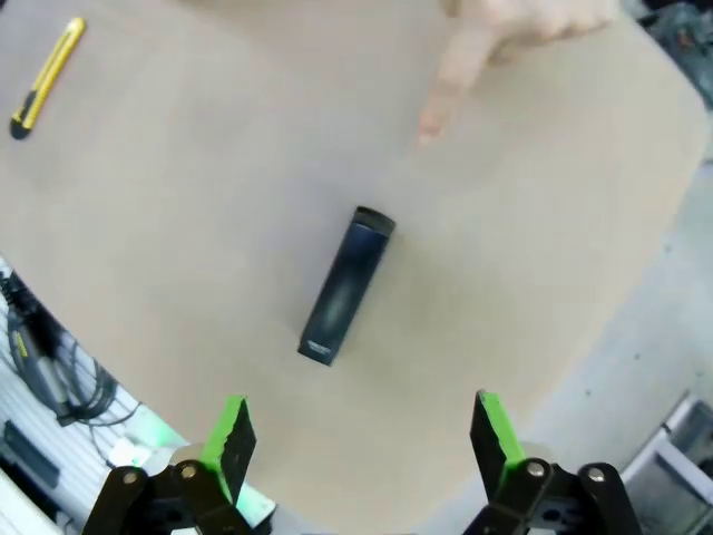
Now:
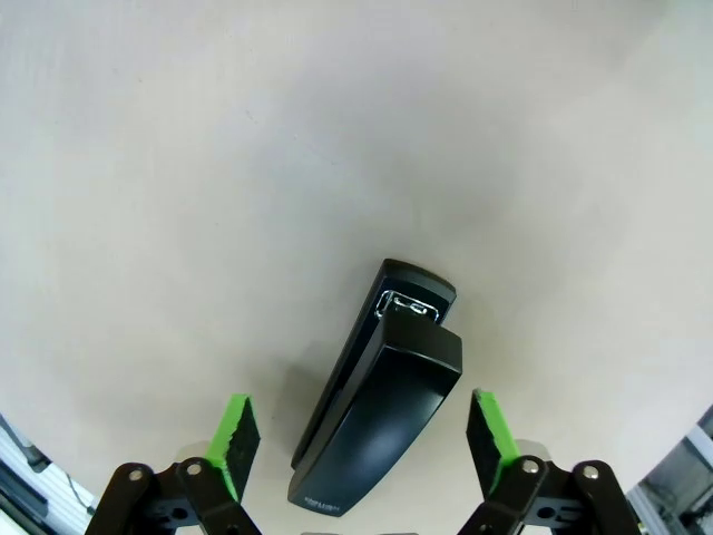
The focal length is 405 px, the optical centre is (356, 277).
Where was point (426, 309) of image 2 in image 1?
[379, 230]
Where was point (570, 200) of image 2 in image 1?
[459, 175]
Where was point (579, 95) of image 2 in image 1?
[462, 120]
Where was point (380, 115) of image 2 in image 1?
[356, 133]
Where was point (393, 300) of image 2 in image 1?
[361, 225]
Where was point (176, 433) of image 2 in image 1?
[222, 326]
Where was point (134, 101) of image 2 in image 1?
[227, 120]
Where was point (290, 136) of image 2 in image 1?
[311, 143]
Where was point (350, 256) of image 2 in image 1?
[339, 205]
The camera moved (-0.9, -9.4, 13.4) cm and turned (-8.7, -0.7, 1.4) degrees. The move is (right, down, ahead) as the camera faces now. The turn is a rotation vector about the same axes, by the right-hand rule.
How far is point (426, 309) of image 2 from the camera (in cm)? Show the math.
In image 1: (379, 230)
Lens distortion: small
With the camera's turn undone = (379, 230) rotated by (8.7, 0.7, -1.4) degrees = (383, 165)
Parallax in y = 165 - 309 = -144 px
Pixels from centre = 165 - 277 = -112 px
Depth = (focal length * move down - pixels from centre * move ahead) / parallax = (405 * (-9.4) - (-112) * 13.4) / (-144) = (-3807 - (-1500.8)) / (-144) = -2306.2 / (-144) = 16.0 cm
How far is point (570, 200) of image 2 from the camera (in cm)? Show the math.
In image 1: (459, 175)
Lens distortion: too large to triangulate
Depth by eye ~ 15.1 cm
